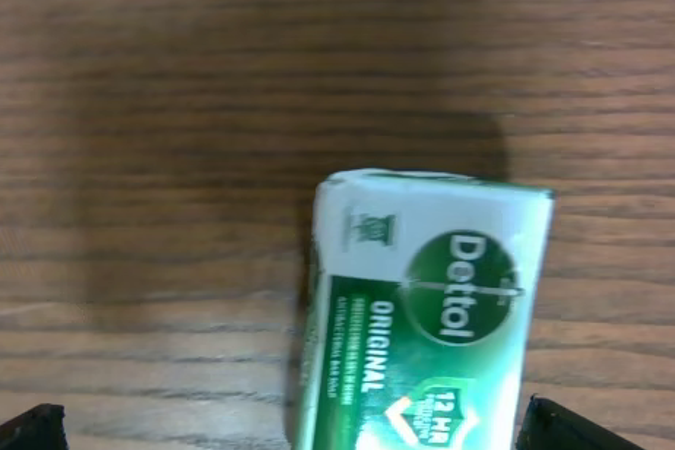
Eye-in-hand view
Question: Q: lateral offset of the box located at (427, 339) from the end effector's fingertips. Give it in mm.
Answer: Estimate: 35 mm right.

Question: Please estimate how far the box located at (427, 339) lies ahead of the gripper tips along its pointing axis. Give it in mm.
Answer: Roughly 23 mm.

